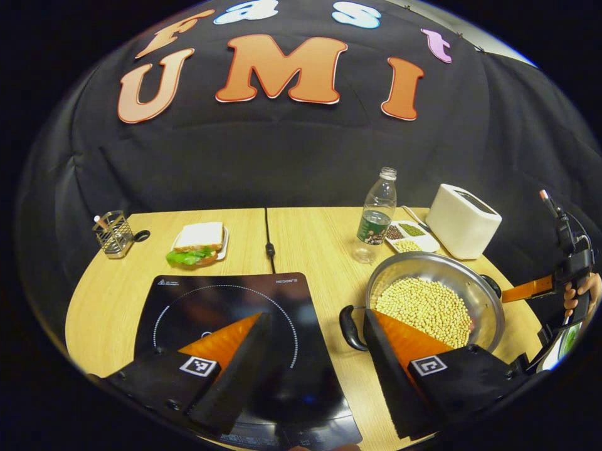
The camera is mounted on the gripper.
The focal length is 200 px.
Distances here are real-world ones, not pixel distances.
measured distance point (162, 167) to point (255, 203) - 35 centimeters
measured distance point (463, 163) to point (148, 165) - 117 centimeters
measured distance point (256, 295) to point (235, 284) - 4 centimeters
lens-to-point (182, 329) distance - 19 centimeters
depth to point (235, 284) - 29 centimeters
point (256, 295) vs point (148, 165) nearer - point (256, 295)
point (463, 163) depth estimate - 57 centimeters
